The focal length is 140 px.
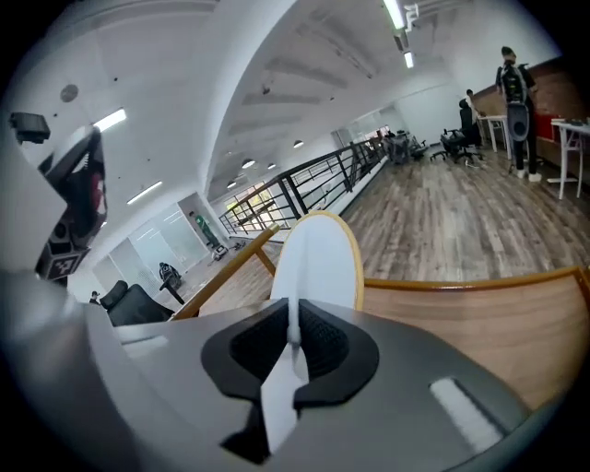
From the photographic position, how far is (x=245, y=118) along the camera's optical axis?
11.680ft

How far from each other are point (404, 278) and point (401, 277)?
26 millimetres

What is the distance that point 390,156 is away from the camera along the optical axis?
11.305 feet

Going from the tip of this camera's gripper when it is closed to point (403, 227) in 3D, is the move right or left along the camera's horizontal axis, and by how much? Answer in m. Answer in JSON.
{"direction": "right", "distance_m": 1.128}

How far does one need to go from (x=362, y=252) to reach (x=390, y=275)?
39.8 centimetres

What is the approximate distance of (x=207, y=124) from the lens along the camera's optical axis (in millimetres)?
1920

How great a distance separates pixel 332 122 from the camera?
5.519m

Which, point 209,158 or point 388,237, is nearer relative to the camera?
point 388,237

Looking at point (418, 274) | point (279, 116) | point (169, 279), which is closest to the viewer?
point (418, 274)

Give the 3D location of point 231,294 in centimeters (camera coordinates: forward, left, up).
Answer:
(170.7, 86.8, -87.5)

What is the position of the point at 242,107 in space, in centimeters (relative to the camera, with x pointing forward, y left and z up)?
(296.3, 145.2, 340.1)

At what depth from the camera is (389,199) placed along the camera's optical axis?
1.889 metres

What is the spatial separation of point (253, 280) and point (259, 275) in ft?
0.358

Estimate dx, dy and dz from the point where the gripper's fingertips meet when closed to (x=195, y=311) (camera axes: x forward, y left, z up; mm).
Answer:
(122, 199, -114)

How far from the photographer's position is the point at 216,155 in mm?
2561

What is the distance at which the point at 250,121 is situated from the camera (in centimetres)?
385.7

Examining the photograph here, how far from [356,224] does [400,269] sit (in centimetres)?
97.2

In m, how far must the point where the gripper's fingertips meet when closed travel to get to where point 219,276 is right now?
0.239

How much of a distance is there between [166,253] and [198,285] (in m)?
2.821

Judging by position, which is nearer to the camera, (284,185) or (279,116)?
(284,185)

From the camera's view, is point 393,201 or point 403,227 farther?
point 393,201

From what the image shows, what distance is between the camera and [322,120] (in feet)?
18.524

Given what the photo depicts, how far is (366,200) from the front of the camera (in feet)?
7.477

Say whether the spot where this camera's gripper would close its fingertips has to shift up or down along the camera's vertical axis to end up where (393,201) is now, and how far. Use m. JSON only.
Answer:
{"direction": "up", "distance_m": 0.482}

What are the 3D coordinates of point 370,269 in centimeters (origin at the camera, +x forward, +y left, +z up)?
(104.8, -61.5, -32.4)

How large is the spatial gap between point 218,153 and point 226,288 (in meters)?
2.681

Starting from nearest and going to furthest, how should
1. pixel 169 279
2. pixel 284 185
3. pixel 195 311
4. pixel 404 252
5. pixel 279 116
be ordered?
pixel 195 311 → pixel 404 252 → pixel 284 185 → pixel 169 279 → pixel 279 116
